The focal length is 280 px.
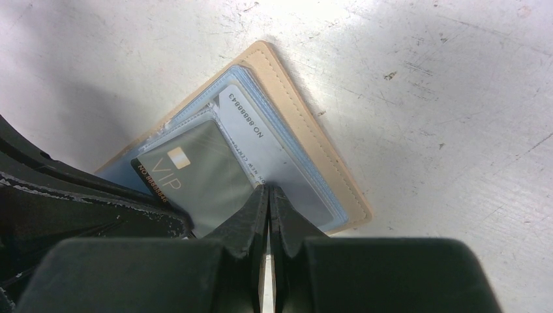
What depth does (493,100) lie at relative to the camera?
0.366 feet

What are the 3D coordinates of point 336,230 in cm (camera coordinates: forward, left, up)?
(15.0, -3.3, -4.0)

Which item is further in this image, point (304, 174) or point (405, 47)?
point (304, 174)

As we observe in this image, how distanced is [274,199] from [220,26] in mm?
86

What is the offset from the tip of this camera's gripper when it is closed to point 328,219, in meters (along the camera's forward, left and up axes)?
(-0.004, -0.031, -0.014)

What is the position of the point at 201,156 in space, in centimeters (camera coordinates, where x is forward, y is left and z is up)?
(14.9, 3.9, 0.0)

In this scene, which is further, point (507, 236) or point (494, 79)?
point (507, 236)

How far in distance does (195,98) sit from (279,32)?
0.051 meters

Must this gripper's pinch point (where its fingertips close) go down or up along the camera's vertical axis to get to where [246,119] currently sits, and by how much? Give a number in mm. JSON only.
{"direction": "up", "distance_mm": 36}

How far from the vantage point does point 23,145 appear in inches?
5.47

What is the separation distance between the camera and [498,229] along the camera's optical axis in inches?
5.12

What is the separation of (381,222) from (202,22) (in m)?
0.135

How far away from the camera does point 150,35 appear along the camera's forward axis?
0.487ft

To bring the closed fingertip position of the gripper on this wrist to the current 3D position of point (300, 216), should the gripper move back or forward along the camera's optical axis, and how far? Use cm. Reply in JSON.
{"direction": "back", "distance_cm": 5.2}

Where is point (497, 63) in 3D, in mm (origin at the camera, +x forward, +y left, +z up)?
(107, -85, 35)

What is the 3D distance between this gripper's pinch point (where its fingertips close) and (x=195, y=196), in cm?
4.3

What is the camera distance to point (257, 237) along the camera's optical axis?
0.258 feet

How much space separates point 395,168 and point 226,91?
0.088 meters

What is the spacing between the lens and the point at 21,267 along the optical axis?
12.4 cm

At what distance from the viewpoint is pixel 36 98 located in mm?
194

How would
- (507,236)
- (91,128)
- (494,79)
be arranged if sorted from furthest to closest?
(91,128)
(507,236)
(494,79)

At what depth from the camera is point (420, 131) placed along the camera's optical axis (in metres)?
0.125

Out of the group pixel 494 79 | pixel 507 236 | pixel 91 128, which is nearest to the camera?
pixel 494 79

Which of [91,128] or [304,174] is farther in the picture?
[91,128]

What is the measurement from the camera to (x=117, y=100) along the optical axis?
0.172 meters

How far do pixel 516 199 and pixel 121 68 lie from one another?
0.210 m

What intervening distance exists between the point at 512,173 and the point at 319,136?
0.274 feet
